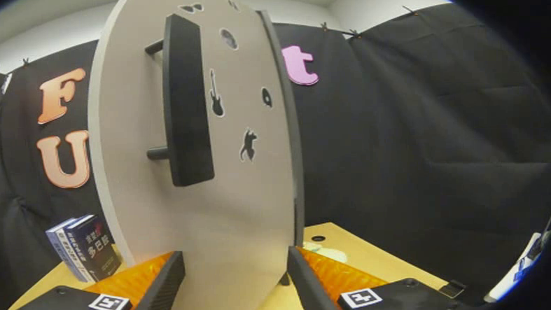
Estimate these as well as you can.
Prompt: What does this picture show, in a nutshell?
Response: A gripper with orange pads is in front of a pale, sticker-covered panel with a dark handle, with black fabric hanging behind it.

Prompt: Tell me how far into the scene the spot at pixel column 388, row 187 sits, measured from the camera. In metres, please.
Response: 1.087

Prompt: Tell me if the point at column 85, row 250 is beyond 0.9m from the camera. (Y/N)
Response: N

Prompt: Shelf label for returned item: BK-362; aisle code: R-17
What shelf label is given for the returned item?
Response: The shelf label for the returned item is BK-362.

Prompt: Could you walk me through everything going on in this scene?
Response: A pale panel with a dark handle and small stickers, including a guitar and a cat-like animal, stands upright in the middle of the view. Behind it hangs black fabric decorated with letters such as an orange F and U and a pink t, and books stand on a light wooden surface at the left. Two gripper fingers with orange pads and black-and-white markers reach in from the bottom.

